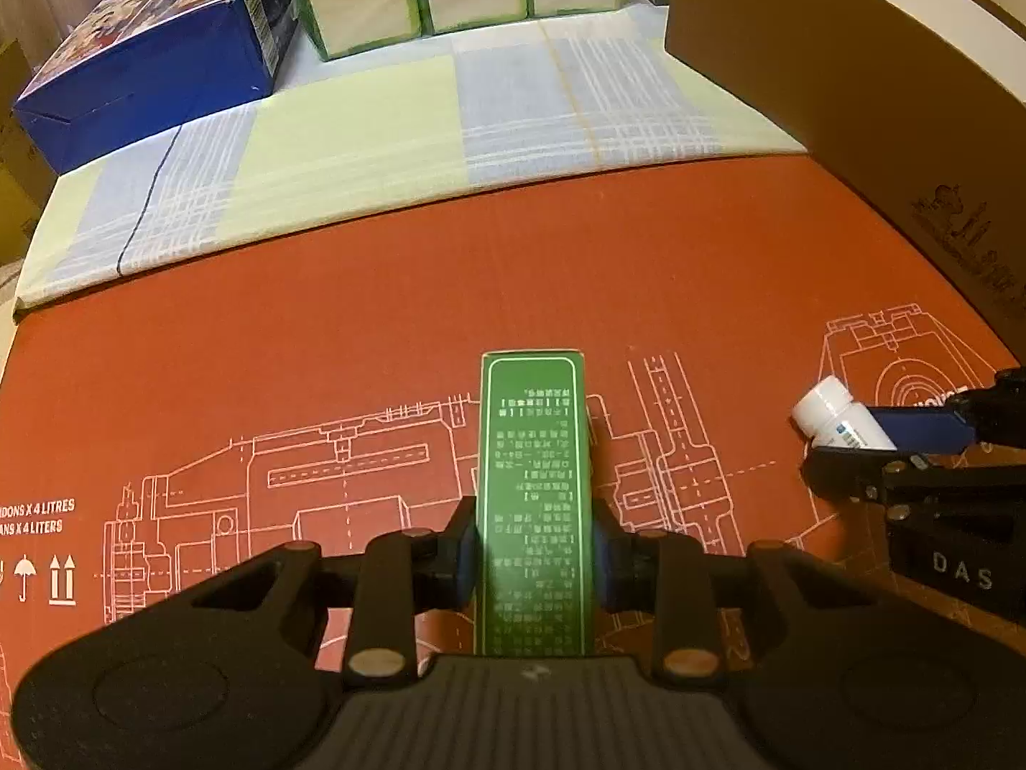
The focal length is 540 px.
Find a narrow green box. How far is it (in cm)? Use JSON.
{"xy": [534, 470], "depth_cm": 13.7}
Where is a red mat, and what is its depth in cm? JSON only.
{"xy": [298, 325], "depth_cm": 23.1}
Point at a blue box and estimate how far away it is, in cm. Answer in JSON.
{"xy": [162, 60], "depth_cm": 25.7}
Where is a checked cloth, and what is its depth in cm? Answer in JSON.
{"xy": [418, 122], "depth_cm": 29.0}
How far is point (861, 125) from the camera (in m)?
0.236
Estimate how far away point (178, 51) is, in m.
0.257
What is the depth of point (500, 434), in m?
0.142
